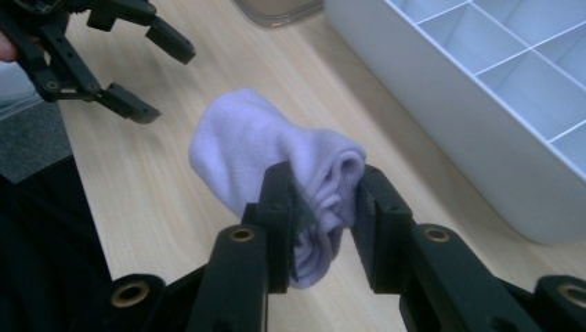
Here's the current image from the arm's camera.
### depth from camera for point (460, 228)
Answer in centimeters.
It's roughly 21.5 cm from the lens.

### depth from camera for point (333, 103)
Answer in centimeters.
It's roughly 27.0 cm from the lens.

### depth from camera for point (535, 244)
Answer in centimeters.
It's roughly 20.8 cm from the lens.

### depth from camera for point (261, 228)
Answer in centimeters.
It's roughly 6.9 cm from the lens.

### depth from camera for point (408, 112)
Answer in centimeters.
It's roughly 25.9 cm from the lens.

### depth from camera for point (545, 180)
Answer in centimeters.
It's roughly 16.3 cm from the lens.

